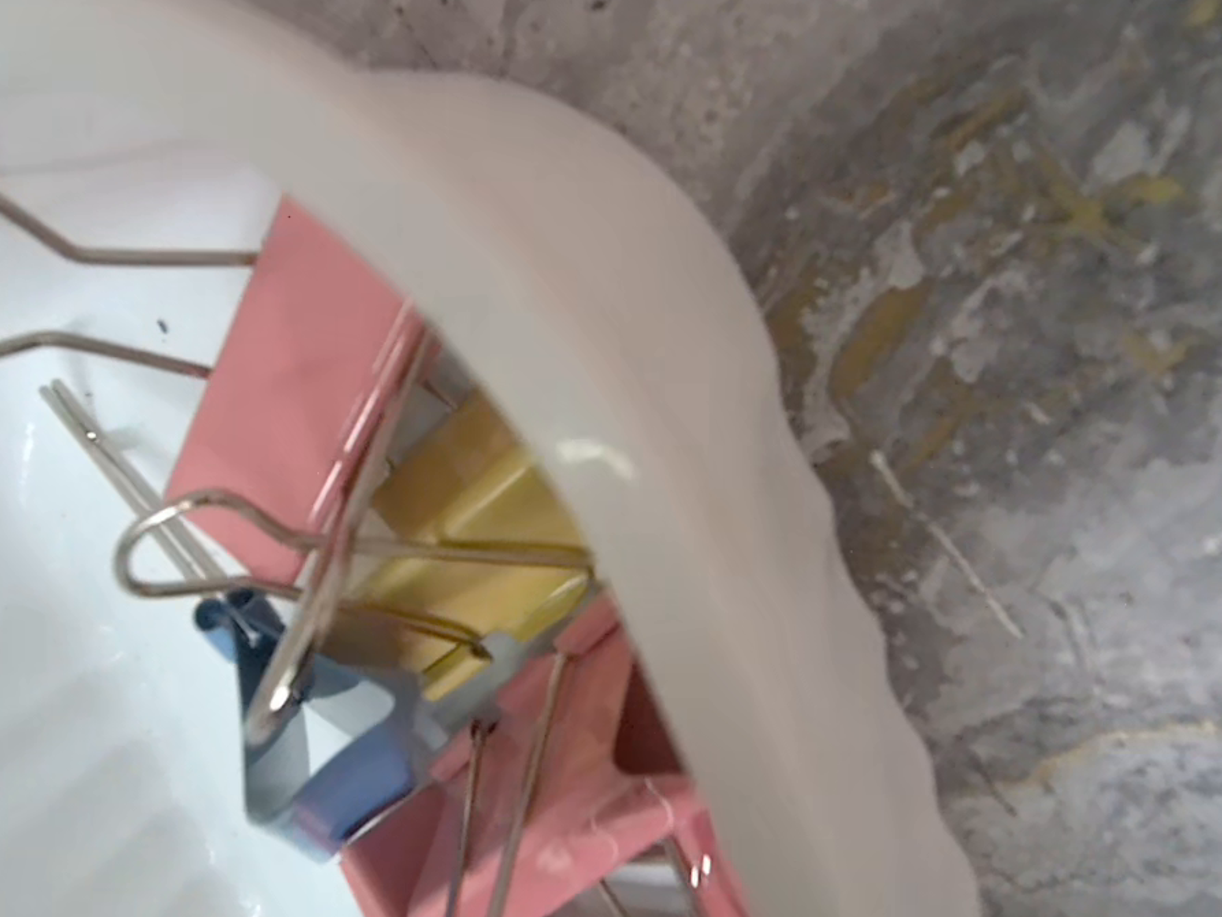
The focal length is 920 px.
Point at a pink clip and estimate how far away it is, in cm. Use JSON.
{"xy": [329, 331], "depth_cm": 9.6}
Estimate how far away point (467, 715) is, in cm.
13.1
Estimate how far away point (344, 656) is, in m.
0.12
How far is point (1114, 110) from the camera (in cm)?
8.2
